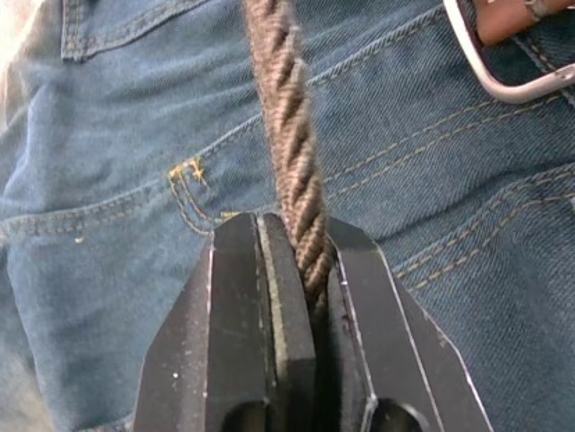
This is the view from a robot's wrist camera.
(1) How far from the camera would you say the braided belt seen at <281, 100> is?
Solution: 7.8 centimeters
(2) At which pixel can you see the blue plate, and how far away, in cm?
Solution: not in view
